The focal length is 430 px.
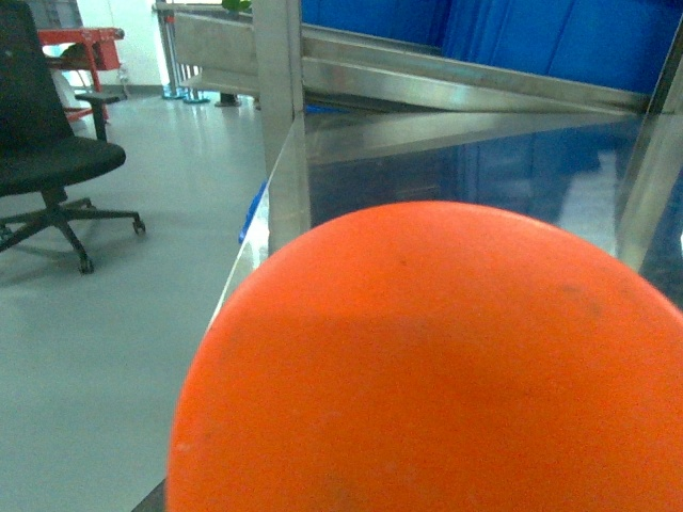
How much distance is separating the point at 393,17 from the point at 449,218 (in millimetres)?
1206

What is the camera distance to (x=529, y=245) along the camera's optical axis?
7.0 centimetres

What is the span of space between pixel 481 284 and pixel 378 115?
0.66 metres

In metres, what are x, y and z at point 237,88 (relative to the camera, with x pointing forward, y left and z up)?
(0.675, 0.176, 0.280)

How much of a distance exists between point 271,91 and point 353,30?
0.60 meters

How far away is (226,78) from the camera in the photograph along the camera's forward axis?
0.67 metres

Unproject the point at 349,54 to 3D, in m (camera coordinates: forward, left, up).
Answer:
(0.678, -0.001, 0.334)

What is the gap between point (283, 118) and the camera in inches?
26.08

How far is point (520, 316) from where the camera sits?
61mm

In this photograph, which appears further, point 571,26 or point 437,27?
point 437,27

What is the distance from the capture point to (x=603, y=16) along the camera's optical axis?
689mm

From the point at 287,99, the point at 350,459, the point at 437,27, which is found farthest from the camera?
the point at 437,27

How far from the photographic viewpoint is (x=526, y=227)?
7.4 cm

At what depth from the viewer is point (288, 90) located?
64.0 centimetres

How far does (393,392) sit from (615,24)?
2.864ft

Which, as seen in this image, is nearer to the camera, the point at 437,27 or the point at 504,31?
the point at 504,31

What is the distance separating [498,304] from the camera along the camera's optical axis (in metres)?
0.06
